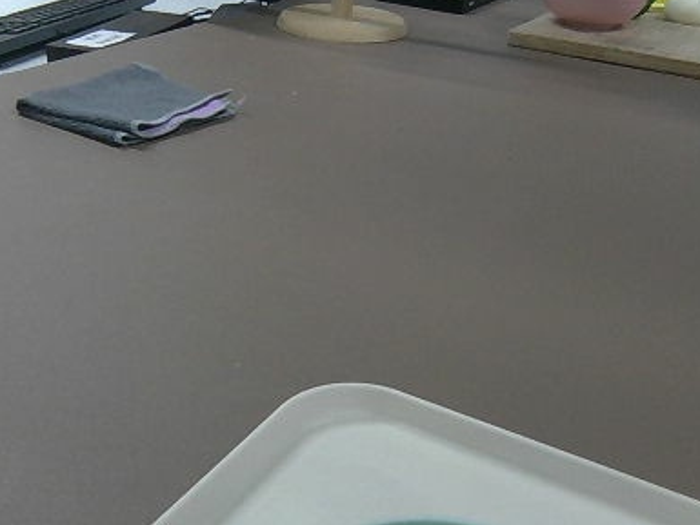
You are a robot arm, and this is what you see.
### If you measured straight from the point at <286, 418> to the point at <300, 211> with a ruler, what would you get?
~0.22 m

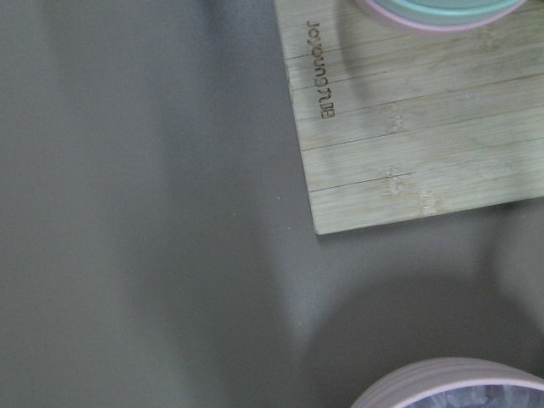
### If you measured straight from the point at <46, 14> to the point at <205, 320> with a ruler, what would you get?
~0.28 m

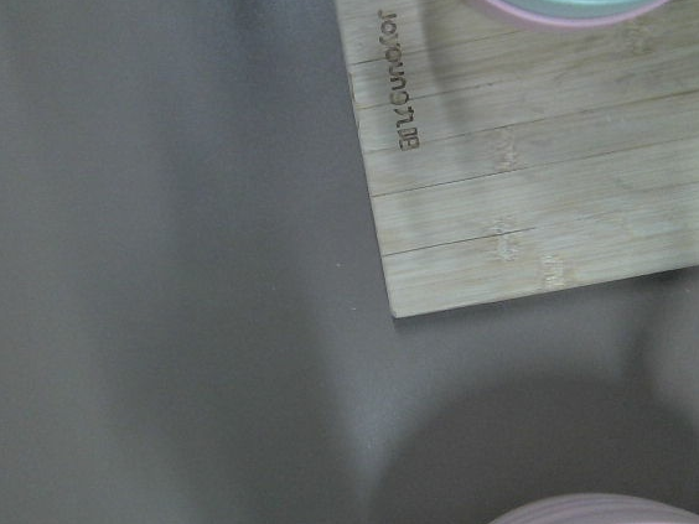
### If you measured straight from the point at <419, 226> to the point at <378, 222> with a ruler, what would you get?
~0.02 m

